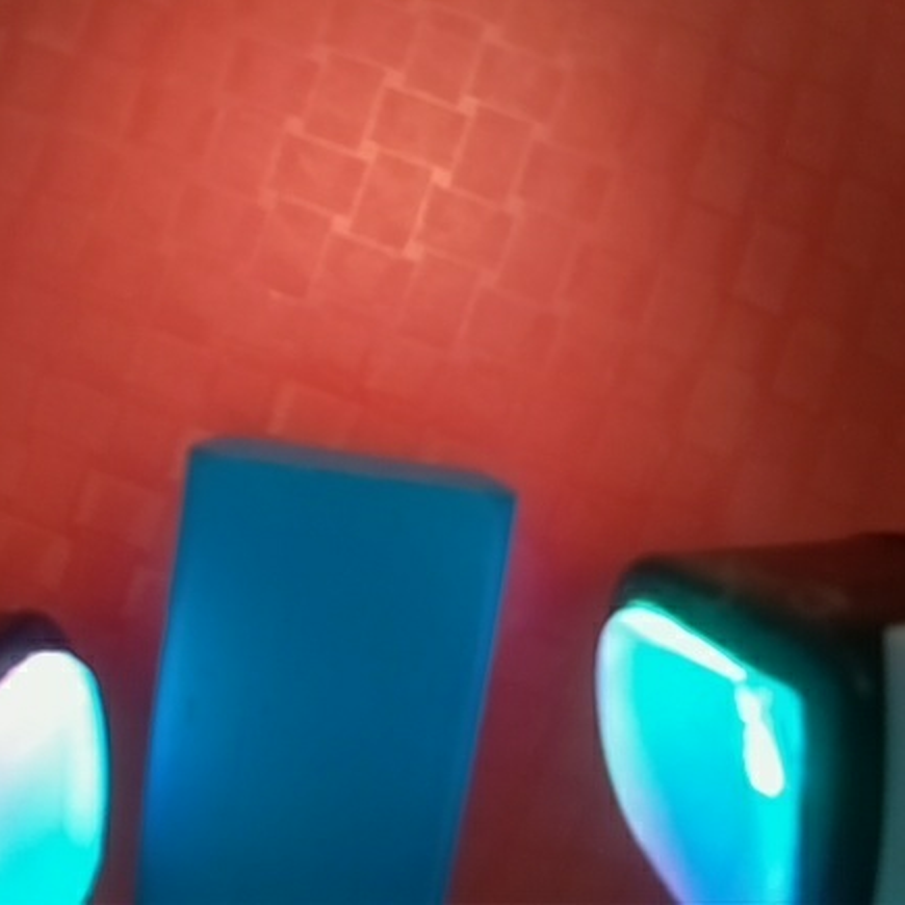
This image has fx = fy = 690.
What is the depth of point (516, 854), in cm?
8.8
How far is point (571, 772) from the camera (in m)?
0.087
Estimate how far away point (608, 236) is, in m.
0.085
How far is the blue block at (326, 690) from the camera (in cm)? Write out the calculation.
True size: about 3.3 cm
Endpoints: (159, 666), (484, 713)
Size in the image = sqrt((484 - 159)^2 + (713 - 666)^2) = 328 px
Depth = focal length * true size / size in the image = 690 * 3.3 / 328 = 6.9 cm
